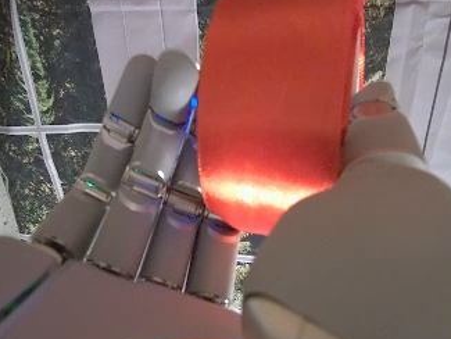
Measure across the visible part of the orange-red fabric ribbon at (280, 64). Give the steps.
Actual size ≈ 4.6 cm
Endpoints: (206, 33), (352, 95)
Apparent size = √((352 - 206)² + (95 - 33)²) = 159 px
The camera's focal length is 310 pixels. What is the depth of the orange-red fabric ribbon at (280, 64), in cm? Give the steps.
Distance from the camera = focal length × actual size / apparent size = 310 × 4.6 / 159 = 9.0 cm
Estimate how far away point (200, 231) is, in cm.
11.8
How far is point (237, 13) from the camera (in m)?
0.09
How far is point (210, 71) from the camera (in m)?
0.09
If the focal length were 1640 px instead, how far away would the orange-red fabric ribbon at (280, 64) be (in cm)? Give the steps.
Distance from the camera = focal length × actual size / apparent size = 1640 × 4.6 / 159 = 47.4 cm
